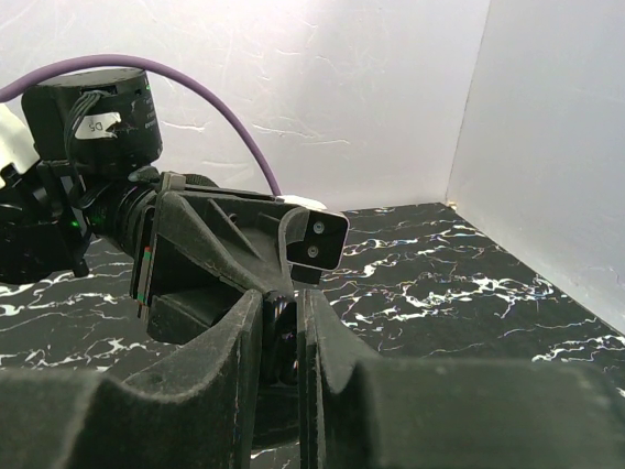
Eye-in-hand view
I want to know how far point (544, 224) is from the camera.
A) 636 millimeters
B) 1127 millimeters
A
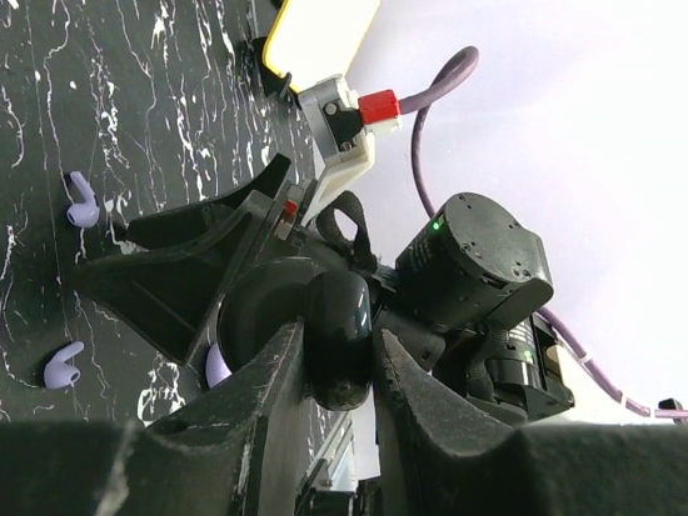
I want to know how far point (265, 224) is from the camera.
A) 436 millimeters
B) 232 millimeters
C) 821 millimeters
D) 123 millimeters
B
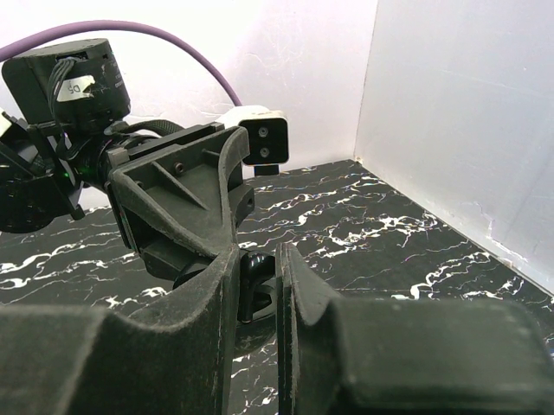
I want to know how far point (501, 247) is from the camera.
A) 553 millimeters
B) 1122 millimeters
A
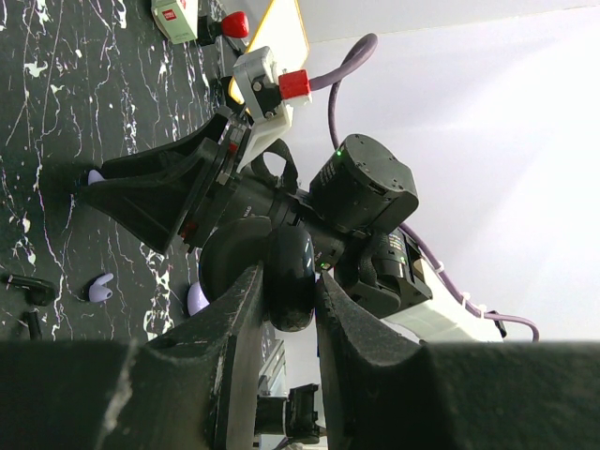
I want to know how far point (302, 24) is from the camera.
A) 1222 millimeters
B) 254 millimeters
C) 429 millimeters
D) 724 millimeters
D
